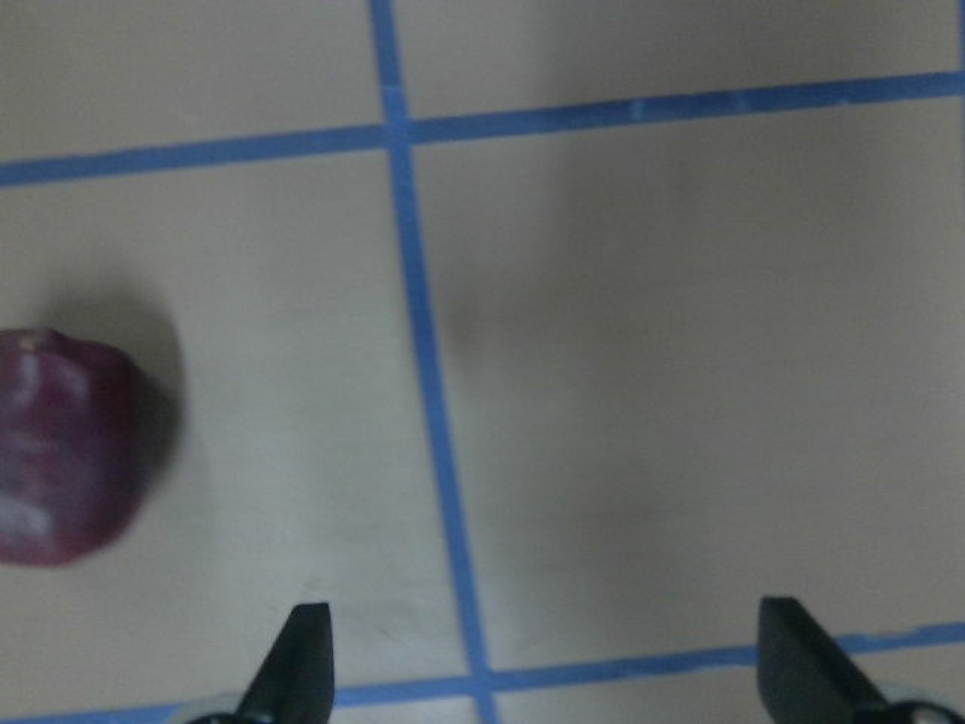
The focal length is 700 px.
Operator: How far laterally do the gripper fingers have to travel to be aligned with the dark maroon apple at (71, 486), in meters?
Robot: Close to 0.170 meters left.
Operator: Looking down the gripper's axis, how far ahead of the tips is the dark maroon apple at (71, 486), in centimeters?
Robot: Something like 10.3 centimeters.
